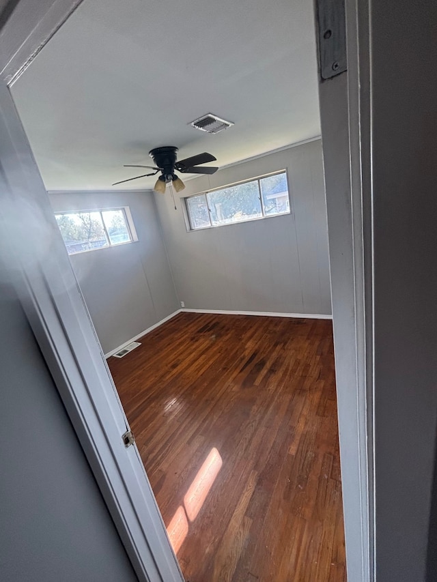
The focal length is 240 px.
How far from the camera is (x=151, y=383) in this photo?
299cm

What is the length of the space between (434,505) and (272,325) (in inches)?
139

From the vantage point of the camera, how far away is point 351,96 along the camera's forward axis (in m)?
0.35

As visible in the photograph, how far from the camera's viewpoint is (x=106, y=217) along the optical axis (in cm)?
405

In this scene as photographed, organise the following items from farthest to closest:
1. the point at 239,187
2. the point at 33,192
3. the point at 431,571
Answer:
the point at 239,187
the point at 33,192
the point at 431,571

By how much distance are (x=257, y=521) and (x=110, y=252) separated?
12.8 ft

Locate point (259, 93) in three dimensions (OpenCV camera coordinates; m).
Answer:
(0.30, -1.42, 1.69)

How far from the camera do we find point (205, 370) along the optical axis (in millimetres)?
3037

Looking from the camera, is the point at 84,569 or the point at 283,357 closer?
the point at 84,569

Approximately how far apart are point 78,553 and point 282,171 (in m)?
4.05

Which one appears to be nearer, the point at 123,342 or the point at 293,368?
the point at 293,368

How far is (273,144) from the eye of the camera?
10.3 feet

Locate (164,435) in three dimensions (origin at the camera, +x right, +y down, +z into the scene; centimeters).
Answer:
(-50, 133, 216)

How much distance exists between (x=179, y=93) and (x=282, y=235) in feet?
8.49

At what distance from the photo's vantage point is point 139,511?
36.0 inches

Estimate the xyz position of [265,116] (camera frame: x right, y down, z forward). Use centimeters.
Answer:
(42, -157, 212)

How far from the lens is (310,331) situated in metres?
3.50

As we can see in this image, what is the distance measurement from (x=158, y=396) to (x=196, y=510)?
1.33 metres

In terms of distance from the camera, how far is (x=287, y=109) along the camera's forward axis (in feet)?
6.72

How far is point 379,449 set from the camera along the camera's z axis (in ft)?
1.38

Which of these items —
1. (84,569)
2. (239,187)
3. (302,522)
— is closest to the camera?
(84,569)

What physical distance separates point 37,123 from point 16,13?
1441 mm

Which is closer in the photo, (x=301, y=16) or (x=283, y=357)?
(x=301, y=16)
